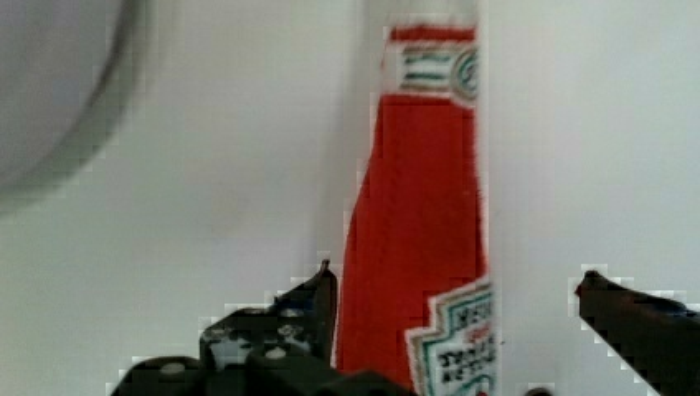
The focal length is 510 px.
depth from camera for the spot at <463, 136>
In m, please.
Around 0.175m

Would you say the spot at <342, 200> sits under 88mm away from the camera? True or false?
False

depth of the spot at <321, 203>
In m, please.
Around 0.212m

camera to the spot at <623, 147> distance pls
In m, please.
Around 0.215m

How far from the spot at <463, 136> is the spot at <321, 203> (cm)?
Around 6.8cm

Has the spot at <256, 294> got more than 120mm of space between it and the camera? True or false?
True

